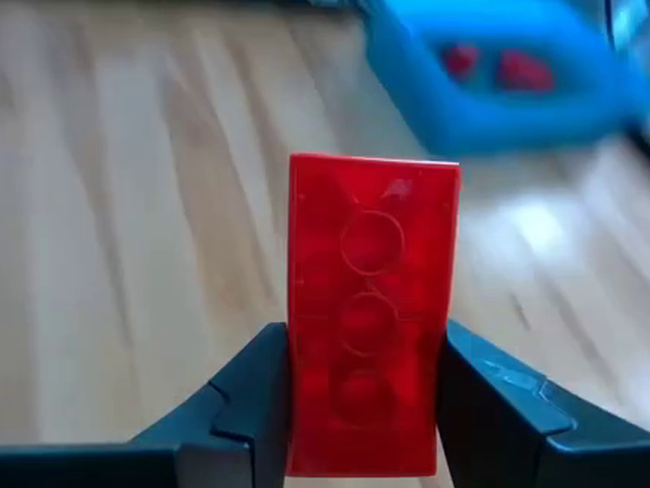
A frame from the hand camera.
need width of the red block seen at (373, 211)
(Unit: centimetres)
2.9 centimetres.
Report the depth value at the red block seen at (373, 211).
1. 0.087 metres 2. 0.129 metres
1.
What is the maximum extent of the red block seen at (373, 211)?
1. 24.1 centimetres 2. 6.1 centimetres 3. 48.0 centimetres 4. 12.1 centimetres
2.
